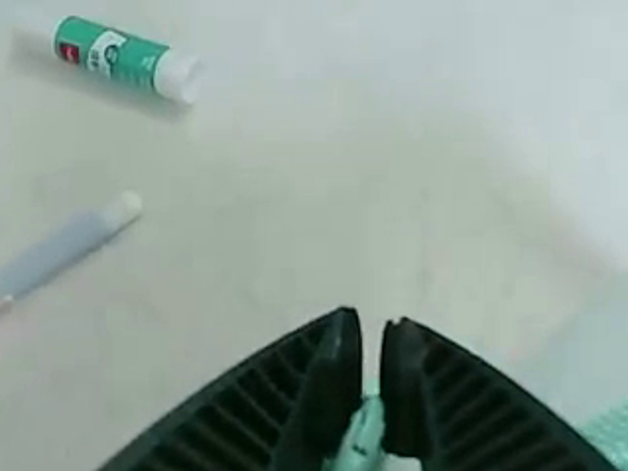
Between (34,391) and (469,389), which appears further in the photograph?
(34,391)

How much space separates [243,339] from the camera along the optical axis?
1.117ft

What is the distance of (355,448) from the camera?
0.132 meters

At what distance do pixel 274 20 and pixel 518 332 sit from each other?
0.503ft

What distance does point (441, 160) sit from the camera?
329mm

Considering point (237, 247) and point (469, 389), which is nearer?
point (469, 389)

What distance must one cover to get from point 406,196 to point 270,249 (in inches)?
2.19

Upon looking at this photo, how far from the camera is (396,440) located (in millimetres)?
127

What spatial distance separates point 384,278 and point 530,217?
0.058 metres

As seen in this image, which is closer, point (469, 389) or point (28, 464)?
point (469, 389)

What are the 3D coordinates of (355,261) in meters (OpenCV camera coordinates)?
(0.015, 0.010, 0.333)

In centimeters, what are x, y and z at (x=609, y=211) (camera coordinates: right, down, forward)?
(10.5, -0.8, 31.0)

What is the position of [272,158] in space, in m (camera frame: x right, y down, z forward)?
(-0.016, -0.030, 0.346)

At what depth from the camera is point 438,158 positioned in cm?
32.9

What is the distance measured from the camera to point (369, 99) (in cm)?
33.9

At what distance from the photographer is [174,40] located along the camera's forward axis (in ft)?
1.189

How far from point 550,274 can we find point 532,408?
213 millimetres

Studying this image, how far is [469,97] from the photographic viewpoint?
0.329m

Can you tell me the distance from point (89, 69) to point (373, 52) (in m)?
0.118

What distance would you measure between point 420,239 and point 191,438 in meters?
0.227

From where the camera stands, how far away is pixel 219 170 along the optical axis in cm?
35.1
